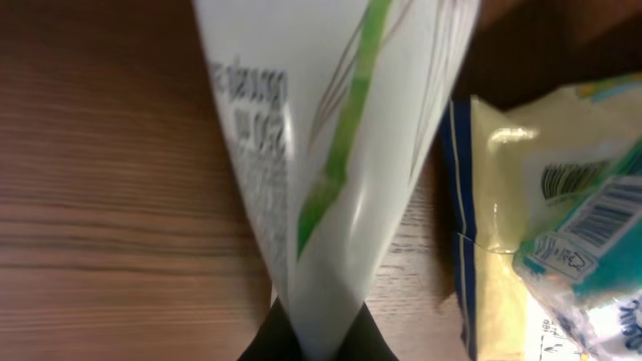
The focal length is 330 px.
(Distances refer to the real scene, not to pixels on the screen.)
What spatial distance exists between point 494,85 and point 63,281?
199 mm

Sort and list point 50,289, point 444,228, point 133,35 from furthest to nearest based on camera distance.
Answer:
1. point 444,228
2. point 50,289
3. point 133,35

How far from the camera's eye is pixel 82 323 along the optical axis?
0.458 feet

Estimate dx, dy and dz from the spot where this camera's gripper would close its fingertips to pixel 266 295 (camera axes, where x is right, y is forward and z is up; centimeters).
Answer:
(-2.5, 6.0, -2.1)

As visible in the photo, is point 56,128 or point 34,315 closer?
point 56,128

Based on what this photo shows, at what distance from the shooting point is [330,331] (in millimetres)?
69

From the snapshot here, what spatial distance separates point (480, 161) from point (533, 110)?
35 millimetres

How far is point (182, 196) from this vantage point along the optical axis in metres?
0.13

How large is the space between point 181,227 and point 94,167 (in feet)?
0.12

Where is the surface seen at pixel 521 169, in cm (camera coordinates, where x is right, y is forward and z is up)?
(8.3, 13.2, 0.4)

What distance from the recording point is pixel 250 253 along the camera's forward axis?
0.476 ft

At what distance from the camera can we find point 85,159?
11.7cm

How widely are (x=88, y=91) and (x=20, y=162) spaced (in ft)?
0.12

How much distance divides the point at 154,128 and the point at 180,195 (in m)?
0.03

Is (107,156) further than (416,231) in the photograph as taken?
No

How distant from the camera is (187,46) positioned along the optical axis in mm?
111

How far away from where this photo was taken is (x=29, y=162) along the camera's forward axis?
113 millimetres

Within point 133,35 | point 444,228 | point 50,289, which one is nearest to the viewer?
point 133,35

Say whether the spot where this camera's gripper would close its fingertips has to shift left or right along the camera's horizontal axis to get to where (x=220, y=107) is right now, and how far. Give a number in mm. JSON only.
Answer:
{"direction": "left", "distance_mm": 36}

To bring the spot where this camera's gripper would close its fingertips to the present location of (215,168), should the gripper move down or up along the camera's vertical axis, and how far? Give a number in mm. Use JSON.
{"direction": "up", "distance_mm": 39}

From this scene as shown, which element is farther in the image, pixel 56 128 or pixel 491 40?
pixel 491 40

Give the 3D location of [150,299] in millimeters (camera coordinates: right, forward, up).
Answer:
(-74, 142, -53)

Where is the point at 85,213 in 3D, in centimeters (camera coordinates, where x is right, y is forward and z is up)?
(-8.9, 12.3, -1.3)

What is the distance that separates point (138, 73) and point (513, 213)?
0.15 m

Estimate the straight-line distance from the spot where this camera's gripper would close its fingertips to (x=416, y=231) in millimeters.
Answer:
84

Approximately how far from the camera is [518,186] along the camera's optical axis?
0.436ft

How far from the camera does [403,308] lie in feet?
0.59
